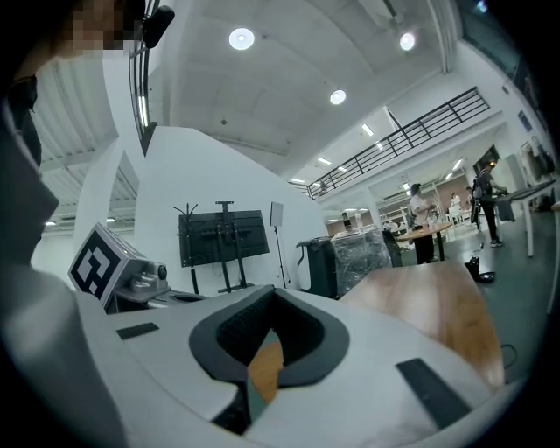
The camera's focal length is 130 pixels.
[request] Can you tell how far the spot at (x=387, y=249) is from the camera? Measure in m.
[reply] 1.33 meters
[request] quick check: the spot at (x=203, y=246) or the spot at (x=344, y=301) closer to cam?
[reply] The spot at (x=344, y=301)
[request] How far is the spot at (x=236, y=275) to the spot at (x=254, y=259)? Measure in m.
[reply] 0.39 meters
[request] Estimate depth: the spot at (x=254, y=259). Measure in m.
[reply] 2.08 meters
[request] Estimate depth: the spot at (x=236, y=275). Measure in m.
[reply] 1.79 meters
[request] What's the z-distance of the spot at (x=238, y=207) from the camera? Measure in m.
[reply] 2.14 meters
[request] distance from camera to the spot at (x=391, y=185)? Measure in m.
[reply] 3.72 meters
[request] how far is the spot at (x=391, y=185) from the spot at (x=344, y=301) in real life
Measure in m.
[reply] 5.19 meters
